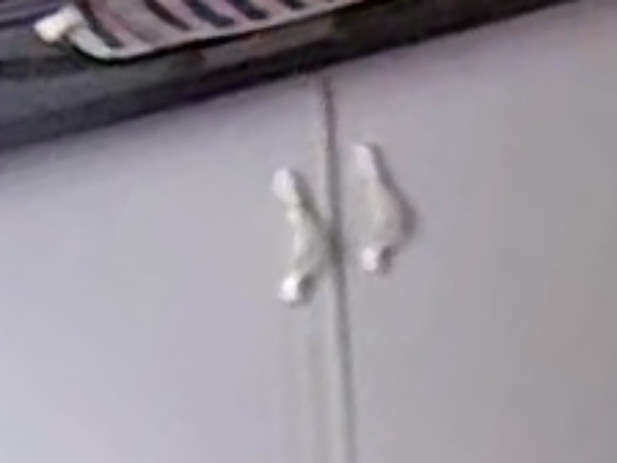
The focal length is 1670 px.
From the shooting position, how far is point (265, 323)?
1.47 metres

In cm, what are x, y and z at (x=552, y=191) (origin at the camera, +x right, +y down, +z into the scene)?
(21.6, -3.6, 152.6)

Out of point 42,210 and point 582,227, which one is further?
point 582,227

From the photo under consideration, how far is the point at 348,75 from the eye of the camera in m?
1.38

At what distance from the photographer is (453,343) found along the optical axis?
5.142ft

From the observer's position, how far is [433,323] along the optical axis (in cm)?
154.3

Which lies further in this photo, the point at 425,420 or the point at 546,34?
the point at 425,420

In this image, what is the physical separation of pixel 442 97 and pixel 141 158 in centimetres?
25.8

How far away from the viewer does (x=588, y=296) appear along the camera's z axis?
1.61 m

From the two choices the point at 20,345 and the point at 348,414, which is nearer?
the point at 20,345

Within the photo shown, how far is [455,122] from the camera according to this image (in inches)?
56.50

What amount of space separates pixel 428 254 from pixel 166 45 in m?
0.32

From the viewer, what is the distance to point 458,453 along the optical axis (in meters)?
1.64

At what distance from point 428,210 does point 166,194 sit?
23.9 cm

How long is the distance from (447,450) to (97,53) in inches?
22.25

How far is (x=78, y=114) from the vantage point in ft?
4.30

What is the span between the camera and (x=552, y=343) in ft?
5.32

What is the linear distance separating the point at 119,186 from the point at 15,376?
0.19 metres

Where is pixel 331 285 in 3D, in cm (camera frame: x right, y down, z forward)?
(2.0, 4.7, 146.8)

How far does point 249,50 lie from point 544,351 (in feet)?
1.54

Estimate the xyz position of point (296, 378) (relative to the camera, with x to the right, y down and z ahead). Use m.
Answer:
(-0.011, 0.133, 1.515)
